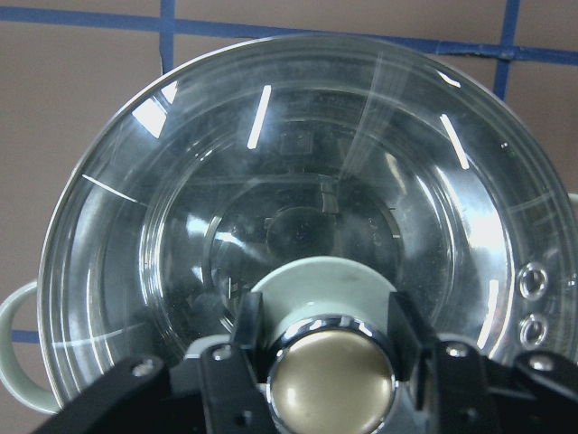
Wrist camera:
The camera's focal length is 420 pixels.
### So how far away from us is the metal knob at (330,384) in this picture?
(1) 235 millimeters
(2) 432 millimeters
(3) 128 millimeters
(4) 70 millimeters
3

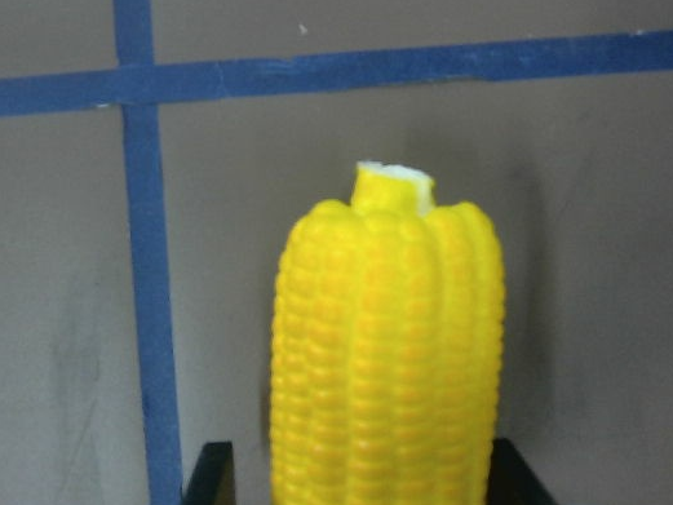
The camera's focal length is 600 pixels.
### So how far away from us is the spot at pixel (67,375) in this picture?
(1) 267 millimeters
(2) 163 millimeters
2

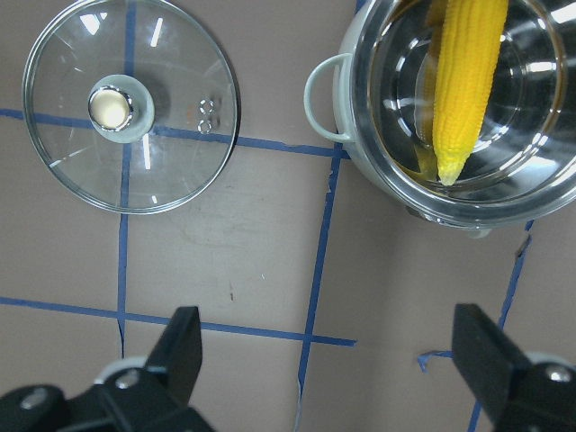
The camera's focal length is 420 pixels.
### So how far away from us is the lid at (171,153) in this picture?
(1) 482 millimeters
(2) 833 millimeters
1

